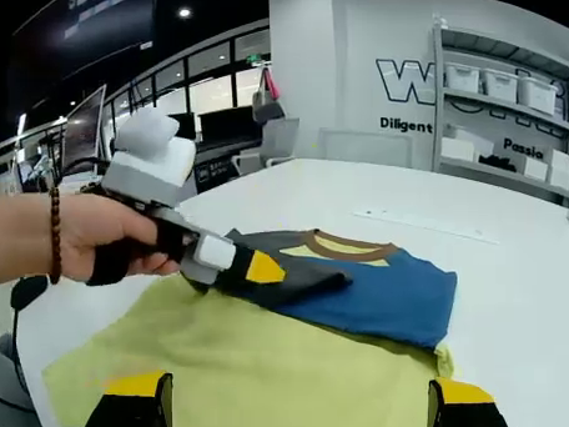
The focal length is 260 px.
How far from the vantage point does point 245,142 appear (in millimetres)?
2589

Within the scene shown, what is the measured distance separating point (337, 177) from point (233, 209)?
14.51 inches

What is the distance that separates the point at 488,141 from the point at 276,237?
92.87 inches

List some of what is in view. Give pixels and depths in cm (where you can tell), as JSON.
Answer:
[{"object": "tabletop stand metal shelves", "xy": [517, 111]}, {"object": "beaded bracelet", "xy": [55, 235]}, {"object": "lettered white wall", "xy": [353, 60], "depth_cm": 234.8}, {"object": "blue panel", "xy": [384, 296], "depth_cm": 25.9}]

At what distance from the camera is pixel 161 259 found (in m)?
0.189

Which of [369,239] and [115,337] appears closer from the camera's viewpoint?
[115,337]

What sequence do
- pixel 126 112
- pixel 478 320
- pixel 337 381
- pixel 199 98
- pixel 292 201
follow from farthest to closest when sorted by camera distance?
pixel 126 112, pixel 199 98, pixel 292 201, pixel 478 320, pixel 337 381

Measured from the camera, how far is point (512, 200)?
0.628m

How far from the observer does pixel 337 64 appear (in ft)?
7.523

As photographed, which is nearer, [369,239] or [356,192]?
[369,239]

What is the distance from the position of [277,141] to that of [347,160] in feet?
4.208

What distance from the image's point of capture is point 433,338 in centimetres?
18.1

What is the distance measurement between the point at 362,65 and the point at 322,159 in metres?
1.790

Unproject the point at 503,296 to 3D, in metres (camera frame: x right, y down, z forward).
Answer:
(0.278, 0.091, 0.236)

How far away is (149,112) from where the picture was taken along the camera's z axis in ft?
0.591

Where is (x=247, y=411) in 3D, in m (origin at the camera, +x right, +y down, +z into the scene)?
(-0.029, 0.141, 0.150)

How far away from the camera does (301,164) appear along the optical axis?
1063mm

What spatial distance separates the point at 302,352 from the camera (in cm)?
20.2
